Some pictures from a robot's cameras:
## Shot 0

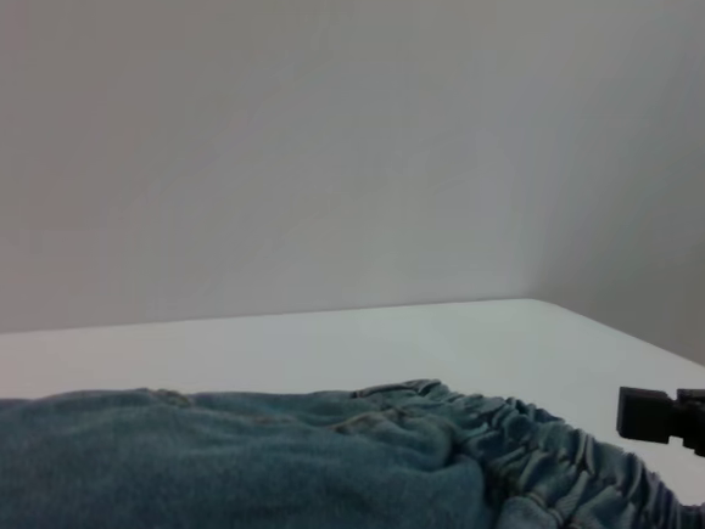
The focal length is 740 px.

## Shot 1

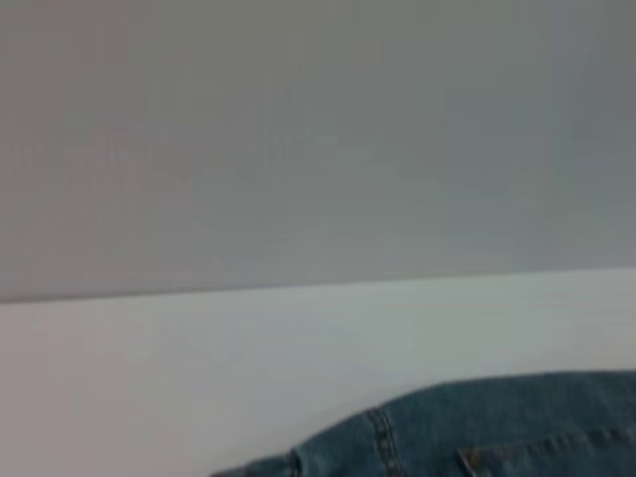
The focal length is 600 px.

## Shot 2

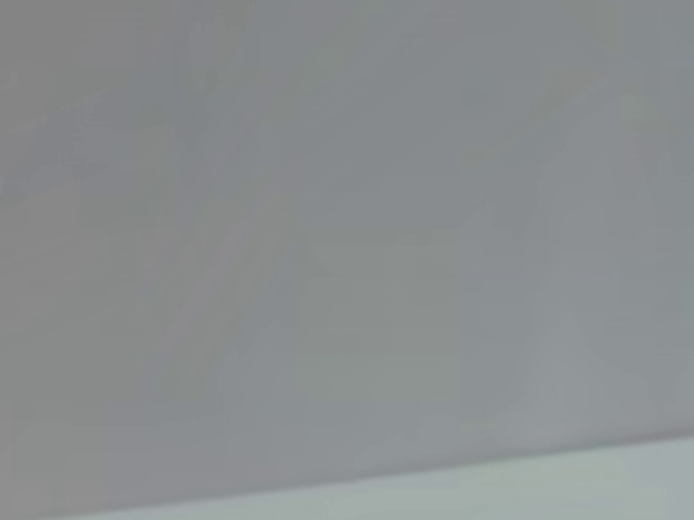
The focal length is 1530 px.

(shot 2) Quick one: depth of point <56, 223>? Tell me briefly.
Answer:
44.8 cm.
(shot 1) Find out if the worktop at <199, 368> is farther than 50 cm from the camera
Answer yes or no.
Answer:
no
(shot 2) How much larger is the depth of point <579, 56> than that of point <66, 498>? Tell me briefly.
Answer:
Around 9.5 cm deeper.
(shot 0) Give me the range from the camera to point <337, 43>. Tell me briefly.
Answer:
The camera is 46.8 cm from point <337, 43>.
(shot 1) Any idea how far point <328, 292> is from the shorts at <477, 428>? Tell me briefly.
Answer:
That's roughly 14.9 cm.
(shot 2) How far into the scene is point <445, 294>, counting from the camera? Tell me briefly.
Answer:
About 56.0 cm from the camera.
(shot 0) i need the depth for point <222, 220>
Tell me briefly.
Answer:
46.3 cm or so.
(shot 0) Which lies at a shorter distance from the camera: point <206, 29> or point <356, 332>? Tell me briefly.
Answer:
It's point <206, 29>.
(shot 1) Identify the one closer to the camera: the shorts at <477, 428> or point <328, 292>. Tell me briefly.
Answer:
The shorts at <477, 428>, by the look of it.
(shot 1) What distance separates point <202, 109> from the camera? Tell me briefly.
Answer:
That's 36.2 cm.
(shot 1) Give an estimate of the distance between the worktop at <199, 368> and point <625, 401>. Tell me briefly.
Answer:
Roughly 25.9 cm.
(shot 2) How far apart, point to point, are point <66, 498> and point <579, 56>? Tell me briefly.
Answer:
Roughly 24.5 cm in a straight line.
